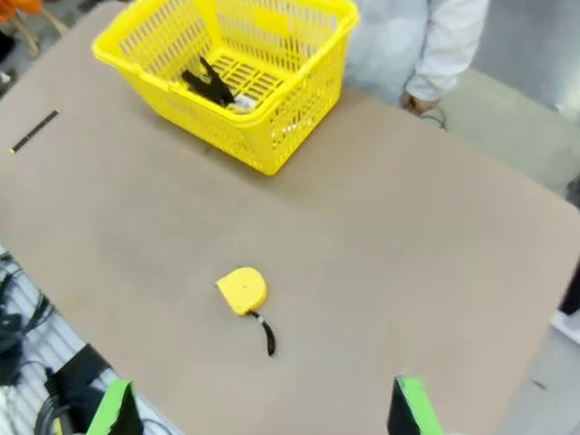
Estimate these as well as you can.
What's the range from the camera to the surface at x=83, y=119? 85cm
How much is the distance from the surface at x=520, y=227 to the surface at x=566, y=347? 111cm
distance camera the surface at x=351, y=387 56cm
